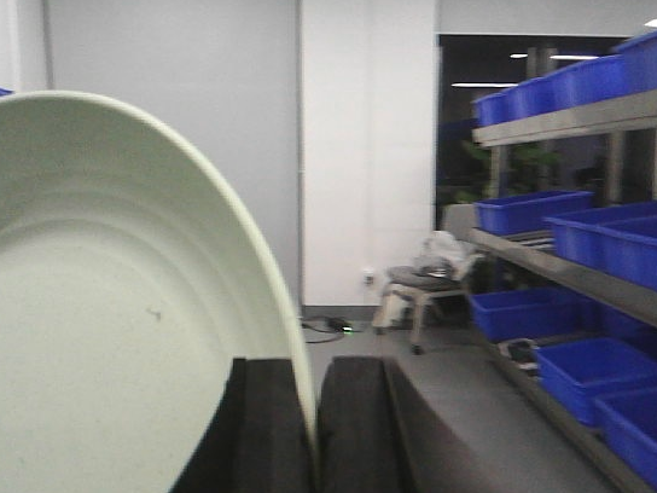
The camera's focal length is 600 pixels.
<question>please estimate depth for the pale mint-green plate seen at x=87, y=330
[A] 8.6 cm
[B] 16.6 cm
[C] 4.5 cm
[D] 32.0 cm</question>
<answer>B</answer>
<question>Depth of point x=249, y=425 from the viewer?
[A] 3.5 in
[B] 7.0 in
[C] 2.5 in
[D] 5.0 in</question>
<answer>A</answer>
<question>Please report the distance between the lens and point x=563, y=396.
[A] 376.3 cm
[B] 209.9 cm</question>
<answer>B</answer>
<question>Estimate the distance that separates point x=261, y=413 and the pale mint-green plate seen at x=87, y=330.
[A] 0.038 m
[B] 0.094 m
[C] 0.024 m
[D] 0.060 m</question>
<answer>B</answer>
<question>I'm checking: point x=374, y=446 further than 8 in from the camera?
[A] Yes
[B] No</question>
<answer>B</answer>
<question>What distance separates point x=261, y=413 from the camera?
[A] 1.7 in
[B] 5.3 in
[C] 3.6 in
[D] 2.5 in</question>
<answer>C</answer>
